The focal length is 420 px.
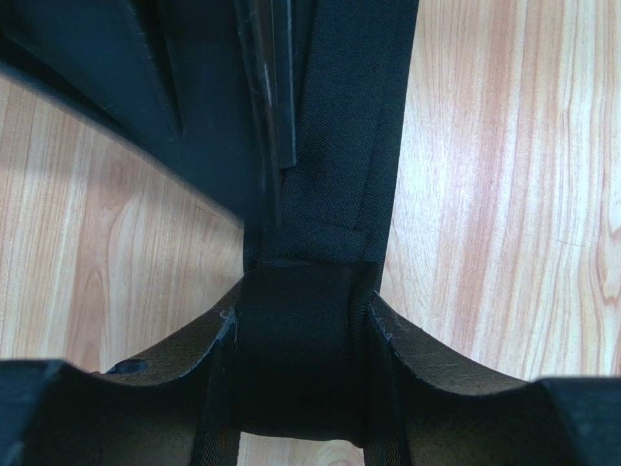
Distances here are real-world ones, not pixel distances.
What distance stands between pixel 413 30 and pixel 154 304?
140mm

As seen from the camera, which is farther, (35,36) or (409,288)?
(409,288)

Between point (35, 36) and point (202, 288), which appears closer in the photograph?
point (35, 36)

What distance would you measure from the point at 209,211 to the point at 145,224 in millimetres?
25

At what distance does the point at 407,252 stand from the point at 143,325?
10.2 cm

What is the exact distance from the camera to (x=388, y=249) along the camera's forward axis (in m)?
0.155

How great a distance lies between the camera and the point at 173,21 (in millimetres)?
84

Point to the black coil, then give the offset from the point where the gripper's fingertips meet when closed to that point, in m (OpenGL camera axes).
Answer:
[305,358], offset (0.001, -0.013, 0.039)

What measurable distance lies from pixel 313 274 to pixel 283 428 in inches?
1.77

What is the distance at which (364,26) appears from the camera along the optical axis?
156mm

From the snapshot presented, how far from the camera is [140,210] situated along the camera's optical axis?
157mm

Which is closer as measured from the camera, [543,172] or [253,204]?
[253,204]

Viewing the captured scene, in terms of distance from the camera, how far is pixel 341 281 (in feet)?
0.419

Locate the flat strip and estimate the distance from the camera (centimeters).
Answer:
[343,146], 15.3 centimeters

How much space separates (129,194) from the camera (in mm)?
157

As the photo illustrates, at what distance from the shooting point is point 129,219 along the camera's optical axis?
0.515 ft

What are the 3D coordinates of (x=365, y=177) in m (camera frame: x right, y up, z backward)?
(0.020, 0.020, -0.154)

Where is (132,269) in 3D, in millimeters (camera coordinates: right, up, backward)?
(-67, -14, -156)

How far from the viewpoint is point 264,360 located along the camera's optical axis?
110 mm
